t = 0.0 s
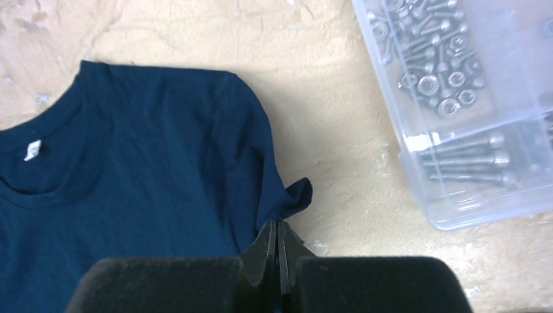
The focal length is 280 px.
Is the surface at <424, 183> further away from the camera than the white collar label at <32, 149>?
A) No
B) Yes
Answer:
A
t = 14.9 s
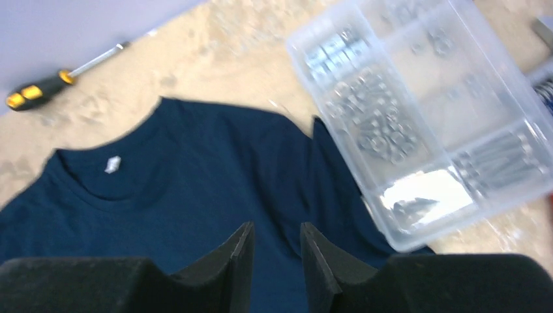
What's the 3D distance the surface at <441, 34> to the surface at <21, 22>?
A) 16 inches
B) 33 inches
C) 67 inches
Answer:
A
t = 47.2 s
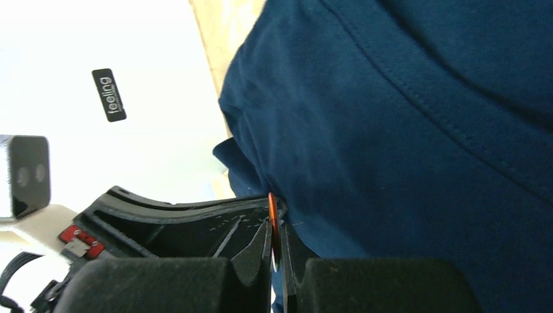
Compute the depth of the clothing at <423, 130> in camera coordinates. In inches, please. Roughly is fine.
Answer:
3 inches.
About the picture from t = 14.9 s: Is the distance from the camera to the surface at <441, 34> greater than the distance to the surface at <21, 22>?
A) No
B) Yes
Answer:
A
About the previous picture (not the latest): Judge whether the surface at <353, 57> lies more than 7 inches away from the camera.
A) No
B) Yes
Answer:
B
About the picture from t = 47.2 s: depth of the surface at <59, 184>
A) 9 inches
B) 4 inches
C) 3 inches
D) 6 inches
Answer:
A
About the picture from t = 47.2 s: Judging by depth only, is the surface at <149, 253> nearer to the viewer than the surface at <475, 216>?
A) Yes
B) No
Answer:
B
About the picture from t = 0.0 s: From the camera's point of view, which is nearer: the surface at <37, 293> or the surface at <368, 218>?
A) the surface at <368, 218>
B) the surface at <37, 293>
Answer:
A
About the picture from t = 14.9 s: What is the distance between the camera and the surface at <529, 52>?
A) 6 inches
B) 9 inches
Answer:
B
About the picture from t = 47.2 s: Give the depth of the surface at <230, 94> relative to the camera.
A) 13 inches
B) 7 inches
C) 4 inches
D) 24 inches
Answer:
B
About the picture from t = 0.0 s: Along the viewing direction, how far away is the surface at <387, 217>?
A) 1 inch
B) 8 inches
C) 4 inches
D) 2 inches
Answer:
B
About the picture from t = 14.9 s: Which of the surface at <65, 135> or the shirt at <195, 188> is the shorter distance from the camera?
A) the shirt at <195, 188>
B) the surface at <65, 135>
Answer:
A
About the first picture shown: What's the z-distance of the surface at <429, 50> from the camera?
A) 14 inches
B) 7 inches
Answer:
B
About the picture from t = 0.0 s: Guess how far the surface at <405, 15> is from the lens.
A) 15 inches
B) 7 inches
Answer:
B
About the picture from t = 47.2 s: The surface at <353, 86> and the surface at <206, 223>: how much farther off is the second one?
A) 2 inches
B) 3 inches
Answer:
B
